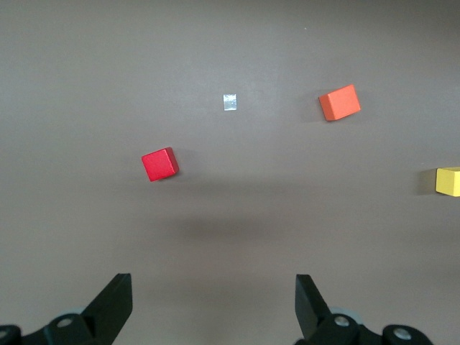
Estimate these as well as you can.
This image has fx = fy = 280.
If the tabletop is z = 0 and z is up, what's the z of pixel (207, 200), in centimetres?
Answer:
Its height is 0.0 cm.
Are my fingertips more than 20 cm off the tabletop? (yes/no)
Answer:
Yes
